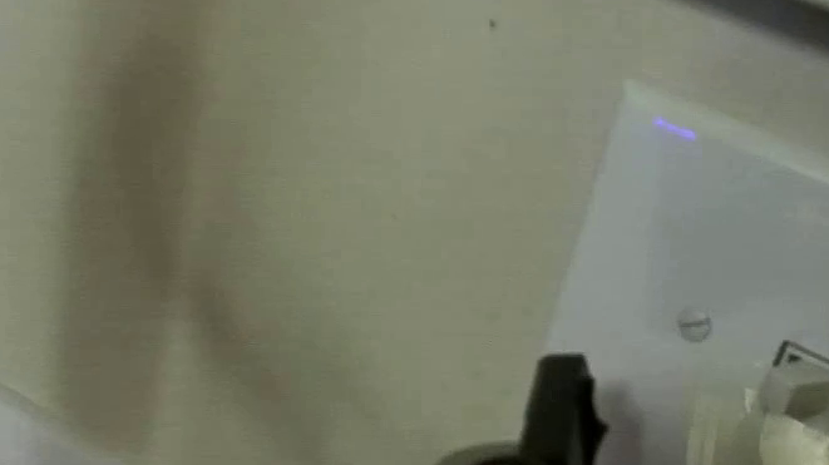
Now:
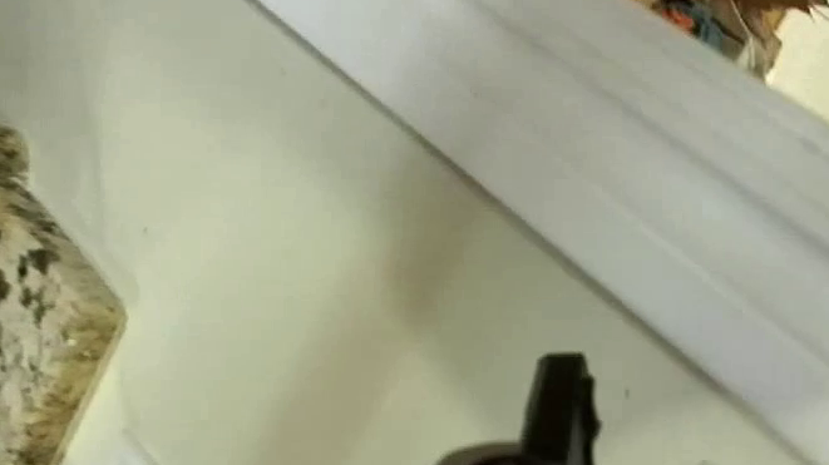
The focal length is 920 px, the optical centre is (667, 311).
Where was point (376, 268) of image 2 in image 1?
out of view
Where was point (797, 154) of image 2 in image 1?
out of view
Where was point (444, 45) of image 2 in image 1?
out of view
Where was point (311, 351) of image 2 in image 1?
[75, 139]
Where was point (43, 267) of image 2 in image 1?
out of view
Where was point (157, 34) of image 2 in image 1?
out of view
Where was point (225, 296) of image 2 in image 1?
out of view
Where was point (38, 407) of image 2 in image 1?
out of view
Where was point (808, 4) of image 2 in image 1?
out of view
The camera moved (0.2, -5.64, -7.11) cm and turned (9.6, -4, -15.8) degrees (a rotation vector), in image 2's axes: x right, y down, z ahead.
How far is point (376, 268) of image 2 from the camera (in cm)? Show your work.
Match in image 1: out of view, so can't triangulate
Depth ~ 31.8 cm
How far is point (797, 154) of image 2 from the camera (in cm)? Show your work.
Match in image 1: out of view, so can't triangulate
Depth ~ 24.8 cm
